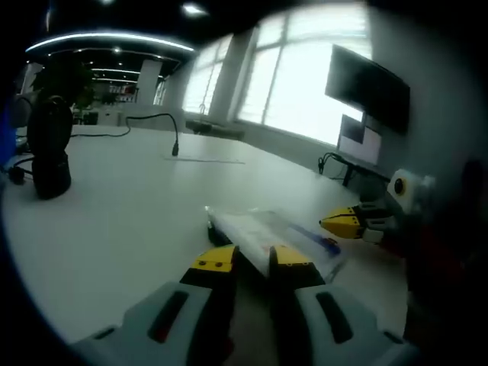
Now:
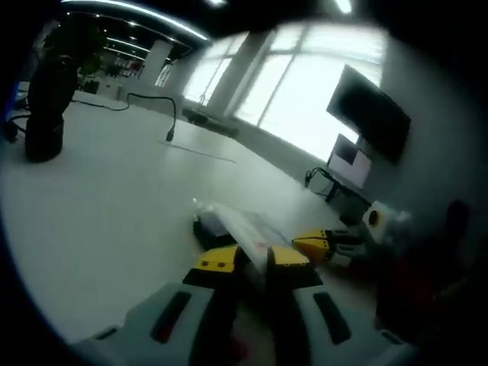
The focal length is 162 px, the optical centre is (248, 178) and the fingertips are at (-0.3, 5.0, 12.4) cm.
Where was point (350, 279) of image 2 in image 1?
[382, 256]
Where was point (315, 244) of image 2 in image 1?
[344, 222]
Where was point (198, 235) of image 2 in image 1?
[213, 241]
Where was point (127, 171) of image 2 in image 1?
[137, 192]
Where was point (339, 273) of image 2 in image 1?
[372, 250]
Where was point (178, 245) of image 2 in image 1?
[192, 251]
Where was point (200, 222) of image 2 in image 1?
[214, 228]
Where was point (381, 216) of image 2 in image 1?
[407, 183]
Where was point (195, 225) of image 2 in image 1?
[210, 231]
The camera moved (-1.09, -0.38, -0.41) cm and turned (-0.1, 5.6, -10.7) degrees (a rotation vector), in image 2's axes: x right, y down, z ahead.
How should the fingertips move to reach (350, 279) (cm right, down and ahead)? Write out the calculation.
Same point in image 1: (382, 256)
Lens distortion: too large to triangulate
Estimated depth ≈ 20.5 cm
Right of the camera ≈ 18.3 cm
Down from the camera ≈ 18.3 cm
From the fingertips = (right, down, depth) − fingertips = (18.3, 18.3, 20.5) − (-0.3, 5.0, 12.4) = (18.6, 13.3, 8.1) cm
Is that point where the fingertips would close? no
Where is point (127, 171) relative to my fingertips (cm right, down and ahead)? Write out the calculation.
Same point in image 1: (137, 192)
Lens distortion: too large to triangulate
Estimated depth ≈ 21.6 cm
Right of the camera ≈ -20.4 cm
Down from the camera ≈ -1.0 cm
From the fingertips = (right, down, depth) − fingertips = (-20.4, -1.0, 21.6) − (-0.3, 5.0, 12.4) = (-20.1, -6.0, 9.2) cm
Is that point where the fingertips would close? no
